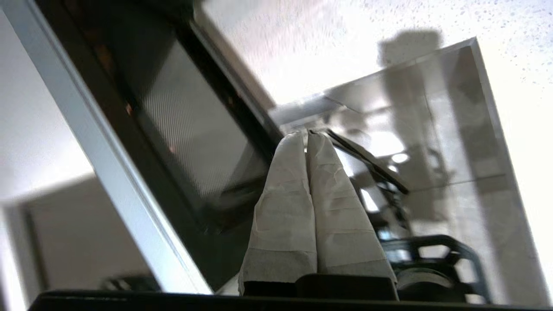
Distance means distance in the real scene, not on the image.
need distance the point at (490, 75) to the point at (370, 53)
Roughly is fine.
Approx. 14cm
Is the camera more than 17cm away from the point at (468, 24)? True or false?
True
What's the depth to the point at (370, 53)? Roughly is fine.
Approx. 38cm
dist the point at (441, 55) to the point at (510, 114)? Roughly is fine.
Approx. 11cm
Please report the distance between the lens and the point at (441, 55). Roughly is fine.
Approx. 35cm
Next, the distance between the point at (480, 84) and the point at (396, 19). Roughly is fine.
Approx. 13cm
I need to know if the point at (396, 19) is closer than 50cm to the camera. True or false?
True
